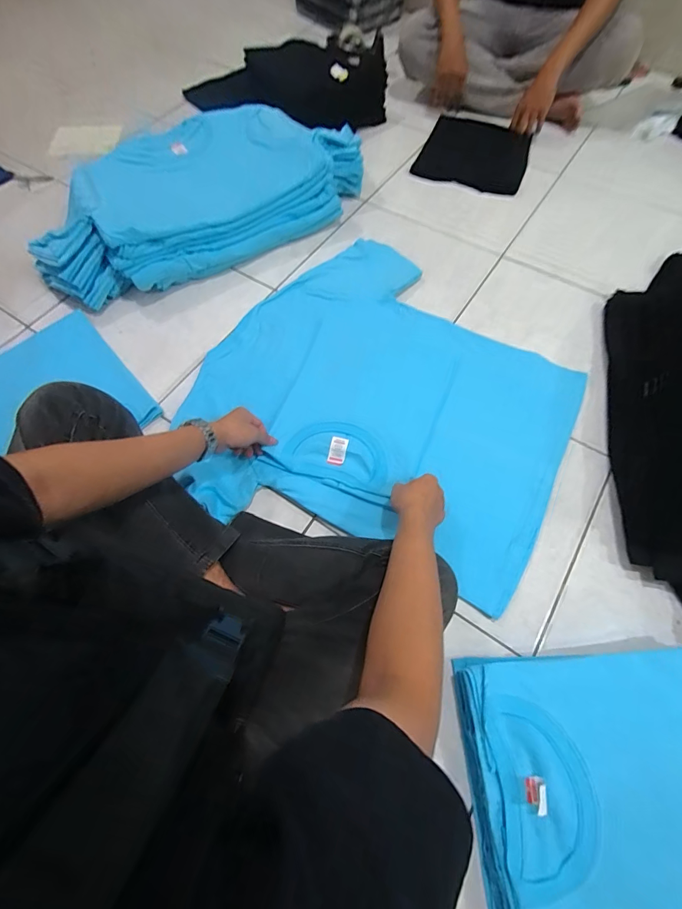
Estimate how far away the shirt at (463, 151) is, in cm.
113.3
